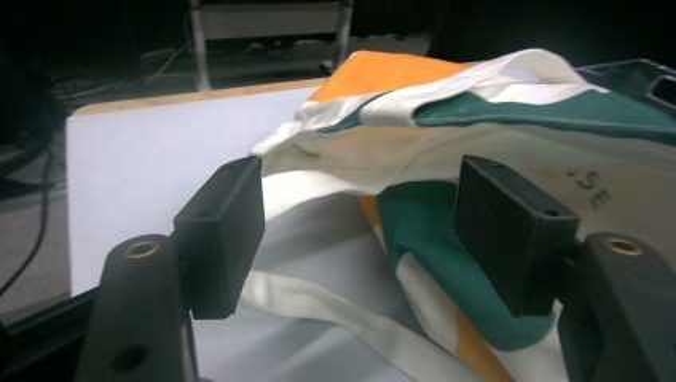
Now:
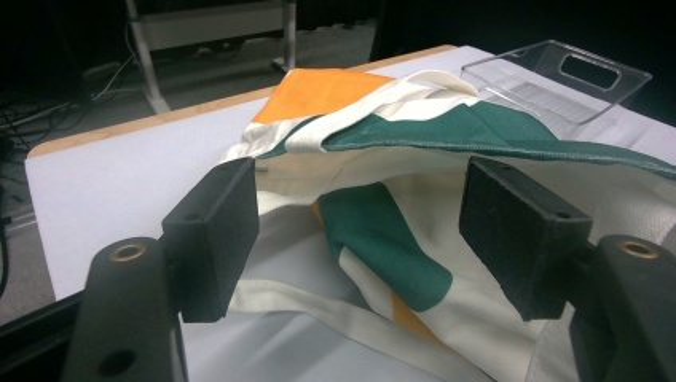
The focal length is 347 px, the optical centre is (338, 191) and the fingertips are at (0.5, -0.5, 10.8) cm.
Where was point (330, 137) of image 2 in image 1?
[421, 109]
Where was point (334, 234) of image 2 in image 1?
[395, 236]
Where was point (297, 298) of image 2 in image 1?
[335, 307]
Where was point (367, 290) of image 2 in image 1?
[428, 311]
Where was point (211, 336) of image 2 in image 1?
[231, 336]
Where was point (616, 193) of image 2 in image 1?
out of view
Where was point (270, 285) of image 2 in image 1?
[307, 287]
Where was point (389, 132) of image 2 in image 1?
[498, 112]
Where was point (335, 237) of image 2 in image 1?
[397, 240]
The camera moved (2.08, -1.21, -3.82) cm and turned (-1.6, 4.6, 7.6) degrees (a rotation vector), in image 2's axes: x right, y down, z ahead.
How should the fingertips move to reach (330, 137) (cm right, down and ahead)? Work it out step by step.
Match in image 1: (421, 109)
Lens distortion: small
Corrected for the turn = (421, 109) rotated by (1.6, -4.6, -7.6) degrees = (381, 92)
Parallax in x = 381 − 330 = 51 px
Pixels from centre = 381 − 338 = 43 px
Depth = (focal length × move right − pixels from centre × move ahead) / parallax = (347 × 2.08 − 43 × (-3.82)) / 51 = (721.76 − (-164.26)) / 51 = 886.02 / 51 = 17.4 cm
Right of the camera = (x − centre x) × depth / focal length = (330 − 338) × 17.4 / 347 = -0.4 cm
Down from the camera = (y − centre y) × depth / focal length = (137 − 191) × 17.4 / 347 = -2.7 cm
Offset = (right, down, depth) − fingertips = (-0.4, -2.7, 17.4) − (0.5, -0.5, 10.8) = (-0.9, -2.2, 6.6) cm
Between the fingers? no
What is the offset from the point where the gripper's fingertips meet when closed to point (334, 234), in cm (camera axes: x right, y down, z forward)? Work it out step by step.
Match in image 1: (395, 236)
Lens distortion: small
Corrected for the turn = (395, 236) rotated by (1.6, -4.6, -7.6) degrees = (371, 220)
Parallax in x = 371 − 334 = 37 px
Pixels from centre = 371 − 338 = 33 px
Depth = (focal length × move right − pixels from centre × move ahead) / parallax = (347 × 2.08 − 33 × (-3.82)) / 37 = (721.76 − (-126.06)) / 37 = 847.82 / 37 = 22.9 cm
Right of the camera = (x − centre x) × depth / focal length = (334 − 338) × 22.9 / 347 = -0.3 cm
Down from the camera = (y − centre y) × depth / focal length = (234 − 191) × 22.9 / 347 = 2.8 cm
Offset = (right, down, depth) − fingertips = (-0.3, 2.8, 22.9) − (0.5, -0.5, 10.8) = (-0.8, 3.3, 12.1) cm
Between the fingers? no
